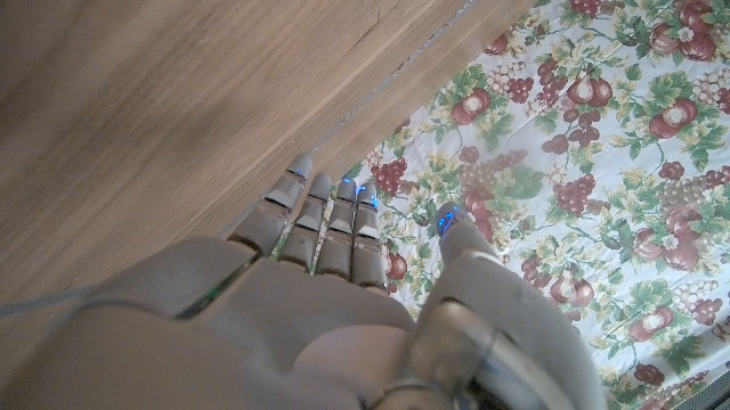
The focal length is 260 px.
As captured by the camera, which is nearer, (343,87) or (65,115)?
(65,115)

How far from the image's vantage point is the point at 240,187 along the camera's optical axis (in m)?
0.31

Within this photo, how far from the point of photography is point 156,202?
0.23 m

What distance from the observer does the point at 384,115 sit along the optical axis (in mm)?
483

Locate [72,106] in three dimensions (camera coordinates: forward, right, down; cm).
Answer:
(13.0, -15.1, -5.0)

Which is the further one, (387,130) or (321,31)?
(387,130)

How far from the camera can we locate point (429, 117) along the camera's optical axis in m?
0.61

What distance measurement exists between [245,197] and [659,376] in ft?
2.94

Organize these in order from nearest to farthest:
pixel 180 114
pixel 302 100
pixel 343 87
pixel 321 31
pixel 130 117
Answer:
pixel 130 117, pixel 180 114, pixel 321 31, pixel 302 100, pixel 343 87

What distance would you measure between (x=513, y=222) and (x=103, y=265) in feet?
2.27

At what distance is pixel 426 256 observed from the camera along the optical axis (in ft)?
2.04

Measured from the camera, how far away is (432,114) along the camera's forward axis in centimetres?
61.4

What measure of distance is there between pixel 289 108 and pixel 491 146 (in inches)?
19.85

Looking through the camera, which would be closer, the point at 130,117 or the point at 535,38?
the point at 130,117

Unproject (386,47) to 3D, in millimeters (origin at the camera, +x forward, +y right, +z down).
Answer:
(291, 19, -176)

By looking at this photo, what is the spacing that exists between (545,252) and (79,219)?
742mm

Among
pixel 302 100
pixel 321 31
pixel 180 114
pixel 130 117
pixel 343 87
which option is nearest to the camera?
pixel 130 117

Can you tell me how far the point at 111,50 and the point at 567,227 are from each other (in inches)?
29.22

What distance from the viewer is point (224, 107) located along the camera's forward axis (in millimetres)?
199

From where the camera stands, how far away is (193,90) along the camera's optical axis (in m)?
0.17

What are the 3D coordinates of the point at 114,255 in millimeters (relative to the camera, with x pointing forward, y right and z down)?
(250, -250, 38)

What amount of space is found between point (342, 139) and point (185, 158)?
0.819 feet

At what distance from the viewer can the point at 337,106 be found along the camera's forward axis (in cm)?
32.3
